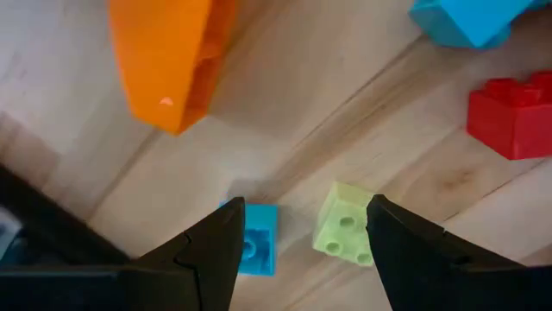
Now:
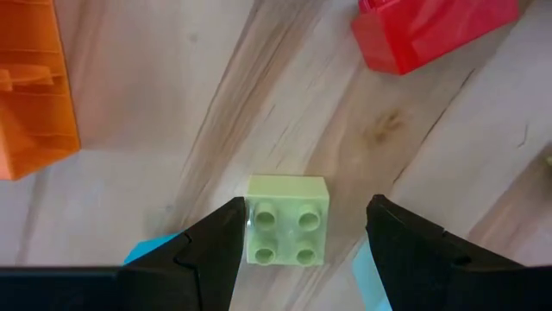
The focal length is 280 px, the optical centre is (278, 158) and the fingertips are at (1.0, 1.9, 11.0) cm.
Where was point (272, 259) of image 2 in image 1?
[338, 252]
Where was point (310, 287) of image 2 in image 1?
[339, 278]
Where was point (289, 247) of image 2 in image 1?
[354, 247]
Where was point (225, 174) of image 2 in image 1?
[317, 172]
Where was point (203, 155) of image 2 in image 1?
[304, 151]
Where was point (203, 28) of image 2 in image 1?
[352, 55]
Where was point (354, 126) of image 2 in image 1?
[432, 171]
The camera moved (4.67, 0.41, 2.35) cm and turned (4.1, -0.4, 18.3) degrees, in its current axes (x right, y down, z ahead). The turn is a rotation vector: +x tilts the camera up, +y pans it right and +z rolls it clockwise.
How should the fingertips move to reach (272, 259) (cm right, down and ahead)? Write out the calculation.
Match in image 1: (338, 252)
Lens distortion: small
With the camera's turn undone = (338, 252) rotated by (-4.1, 0.4, -18.3) degrees = (372, 250)
Disparity in x = 372 − 272 = 100 px
Pixels from centre = 372 − 278 = 94 px
Depth = (focal length × move right − pixels from centre × move ahead) / disparity = (280 × 4.67 − 94 × 2.35) / 100 = (1307.6 − 220.9) / 100 = 1086.7 / 100 = 10.9 cm
Right of the camera = (x − centre x) × depth / focal length = (272 − 278) × 10.9 / 280 = -0.2 cm
Down from the camera = (y − centre y) × depth / focal length = (259 − 158) × 10.9 / 280 = 3.9 cm
Offset = (right, down, depth) − fingertips = (-0.2, 3.9, 10.9) − (1.0, 1.9, 11.0) = (-1.2, 2.0, -0.1) cm
If I closed now, would that point be between the fingertips? no
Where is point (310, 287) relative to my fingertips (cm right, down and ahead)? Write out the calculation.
Match in image 1: (339, 278)
Lens distortion: small
With the camera's turn undone = (339, 278) rotated by (-4.1, 0.4, -18.3) degrees = (382, 276)
Disparity in x = 382 − 310 = 72 px
Pixels from centre = 382 − 278 = 104 px
Depth = (focal length × move right − pixels from centre × move ahead) / disparity = (280 × 4.67 − 104 × 2.35) / 72 = (1307.6 − 244.4) / 72 = 1063.2 / 72 = 14.8 cm
Right of the camera = (x − centre x) × depth / focal length = (310 − 278) × 14.8 / 280 = 1.7 cm
Down from the camera = (y − centre y) × depth / focal length = (287 − 158) × 14.8 / 280 = 6.8 cm
Offset = (right, down, depth) − fingertips = (1.7, 6.8, 14.8) − (1.0, 1.9, 11.0) = (0.7, 4.9, 3.8) cm
If I closed now, would that point be between the fingertips? no
